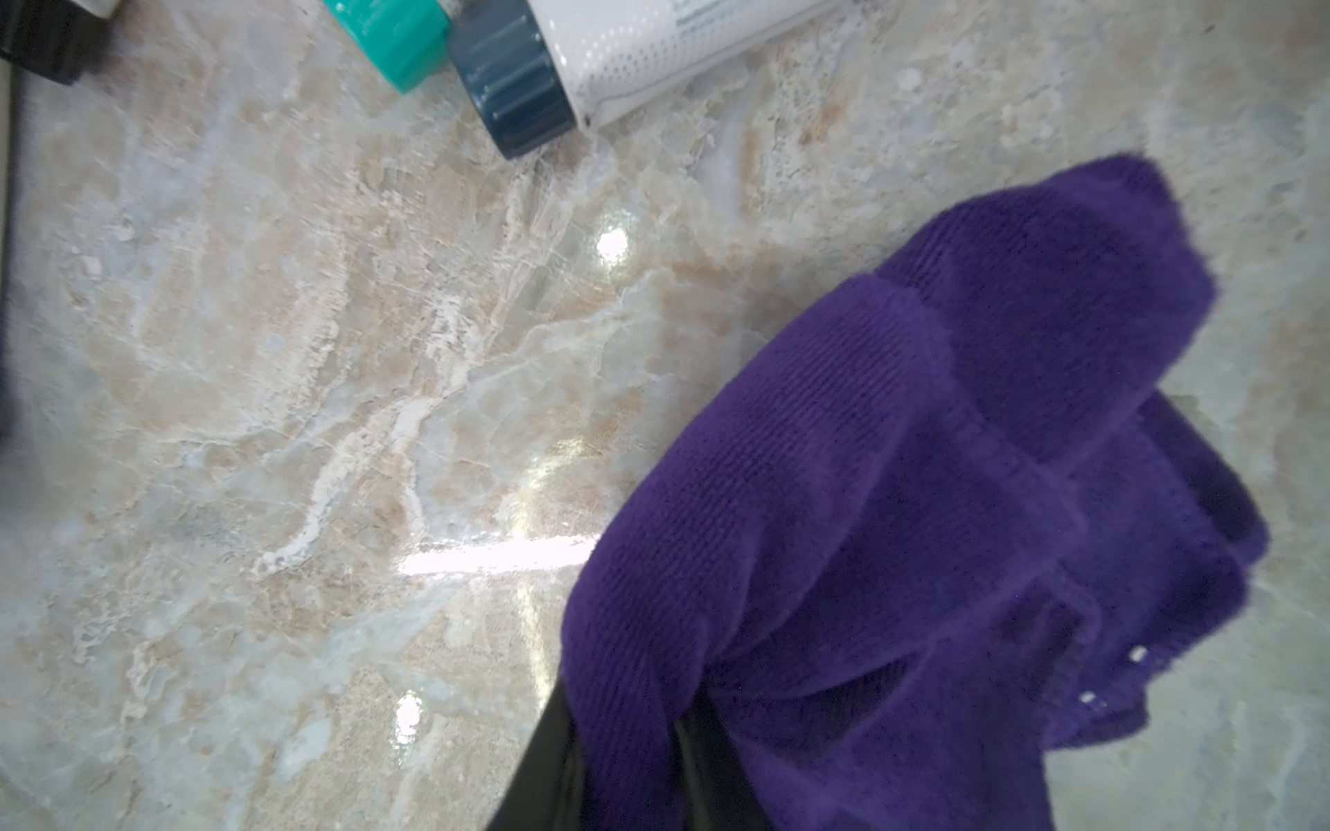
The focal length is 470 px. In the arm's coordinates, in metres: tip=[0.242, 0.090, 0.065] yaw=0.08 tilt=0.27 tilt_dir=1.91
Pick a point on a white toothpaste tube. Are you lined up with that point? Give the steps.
White toothpaste tube: pixel (684, 34)
Where the gripper would land: (658, 544)
Gap right in the picture ≈ 0.005 m
Gap up in the picture ≈ 0.125 m
Picture right, in the arm's axes = (cos(yaw), sin(yaw)) = (cos(0.08), sin(0.08)) = (0.997, 0.080)
Picture up, in the arm's axes = (-sin(yaw), cos(yaw)) = (-0.080, 0.997)
Move = gap right × picture right + gap up × picture up = 0.005 × (0.997, 0.080) + 0.125 × (-0.080, 0.997) = (-0.005, 0.125) m
Goal = tip + move = (0.242, 0.090) + (-0.005, 0.125) = (0.237, 0.215) m
Length of the move = √((-0.005)² + 0.125²) = 0.125 m
Lined up (within 0.02 m)? 0.125 ≥ 0.02, so no
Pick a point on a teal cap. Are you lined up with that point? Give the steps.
Teal cap: pixel (393, 34)
Where the gripper would land: (658, 544)
Gap right in the picture ≈ -0.057 m
Gap up in the picture ≈ 0.124 m
Picture right, in the arm's axes = (cos(yaw), sin(yaw)) = (cos(0.08), sin(0.08)) = (0.997, 0.080)
Picture up, in the arm's axes = (-sin(yaw), cos(yaw)) = (-0.080, 0.997)
Move = gap right × picture right + gap up × picture up = -0.057 × (0.997, 0.080) + 0.124 × (-0.080, 0.997) = (-0.067, 0.119) m
Goal = tip + move = (0.242, 0.090) + (-0.067, 0.119) = (0.175, 0.209) m
Length of the move = √((-0.067)² + 0.119²) = 0.137 m
Lined up (within 0.02 m)? 0.137 ≥ 0.02, so no
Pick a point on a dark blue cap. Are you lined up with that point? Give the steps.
Dark blue cap: pixel (515, 80)
Where the gripper would land: (658, 544)
Gap right in the picture ≈ -0.030 m
Gap up in the picture ≈ 0.114 m
Picture right, in the arm's axes = (cos(yaw), sin(yaw)) = (cos(0.08), sin(0.08)) = (0.997, 0.080)
Picture up, in the arm's axes = (-sin(yaw), cos(yaw)) = (-0.080, 0.997)
Move = gap right × picture right + gap up × picture up = -0.030 × (0.997, 0.080) + 0.114 × (-0.080, 0.997) = (-0.039, 0.111) m
Goal = tip + move = (0.242, 0.090) + (-0.039, 0.111) = (0.203, 0.201) m
Length of the move = √((-0.039)² + 0.111²) = 0.118 m
Lined up (within 0.02 m)? 0.118 ≥ 0.02, so no
